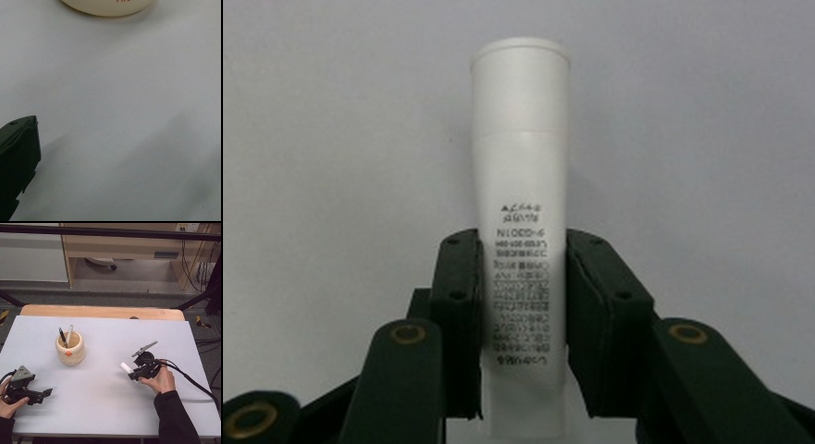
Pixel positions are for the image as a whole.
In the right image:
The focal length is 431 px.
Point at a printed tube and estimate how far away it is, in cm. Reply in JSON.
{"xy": [519, 198], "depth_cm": 8.2}
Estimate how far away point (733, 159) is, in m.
0.135
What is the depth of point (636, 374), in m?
0.074
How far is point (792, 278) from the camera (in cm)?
12.7
